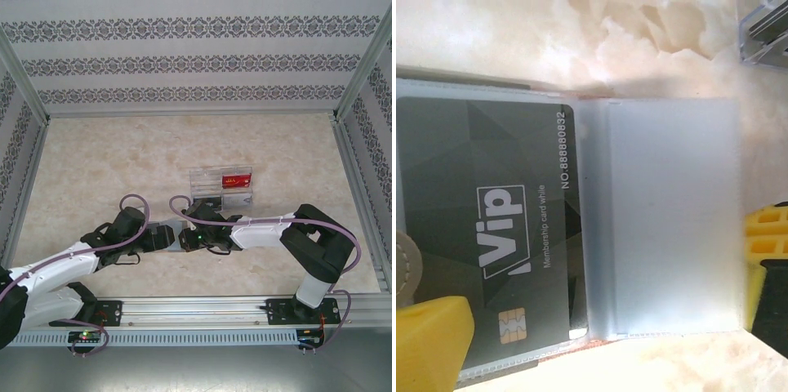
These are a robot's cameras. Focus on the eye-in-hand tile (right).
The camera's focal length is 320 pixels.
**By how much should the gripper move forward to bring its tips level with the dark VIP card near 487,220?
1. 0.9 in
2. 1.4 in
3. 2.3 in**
1

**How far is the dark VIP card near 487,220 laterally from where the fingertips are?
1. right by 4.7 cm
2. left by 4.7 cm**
2

